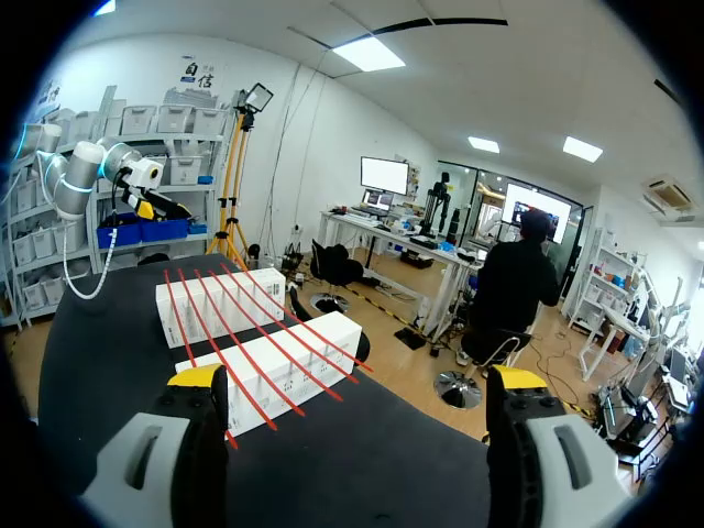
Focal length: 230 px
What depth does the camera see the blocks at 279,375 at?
0.8 feet

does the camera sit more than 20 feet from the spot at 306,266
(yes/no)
No

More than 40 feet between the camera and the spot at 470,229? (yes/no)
No

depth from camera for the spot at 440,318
6.3 feet

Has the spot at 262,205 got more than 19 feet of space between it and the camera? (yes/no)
No

